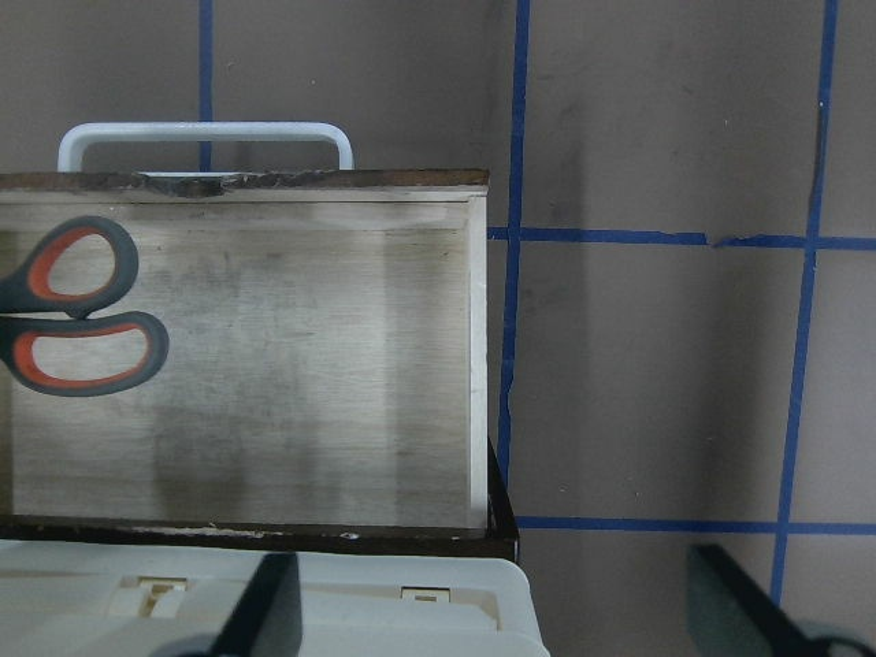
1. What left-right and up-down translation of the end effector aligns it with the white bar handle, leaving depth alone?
220 millimetres left / 151 millimetres up
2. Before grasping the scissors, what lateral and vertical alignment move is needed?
206 millimetres left / 64 millimetres up
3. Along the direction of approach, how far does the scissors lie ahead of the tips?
141 millimetres
